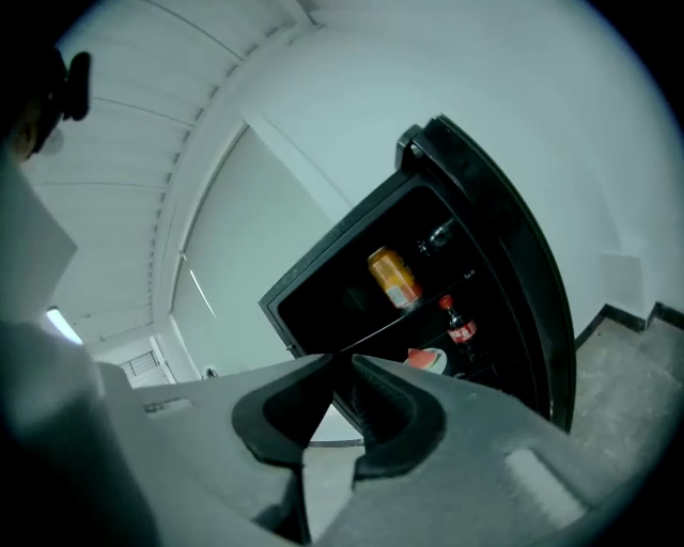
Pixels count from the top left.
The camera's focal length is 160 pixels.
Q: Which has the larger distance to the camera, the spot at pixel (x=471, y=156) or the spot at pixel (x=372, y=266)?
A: The spot at pixel (x=372, y=266).
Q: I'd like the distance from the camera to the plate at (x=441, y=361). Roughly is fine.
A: 32cm.
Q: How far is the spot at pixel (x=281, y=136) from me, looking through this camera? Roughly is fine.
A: 65cm.
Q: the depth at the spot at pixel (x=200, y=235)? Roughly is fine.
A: 128cm.
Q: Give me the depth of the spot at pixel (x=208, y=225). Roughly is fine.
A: 119cm.
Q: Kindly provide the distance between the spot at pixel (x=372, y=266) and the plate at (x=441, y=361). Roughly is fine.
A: 29cm.
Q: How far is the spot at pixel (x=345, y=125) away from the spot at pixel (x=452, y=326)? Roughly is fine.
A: 80cm.
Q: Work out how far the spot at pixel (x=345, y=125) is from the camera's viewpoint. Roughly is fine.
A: 53cm.
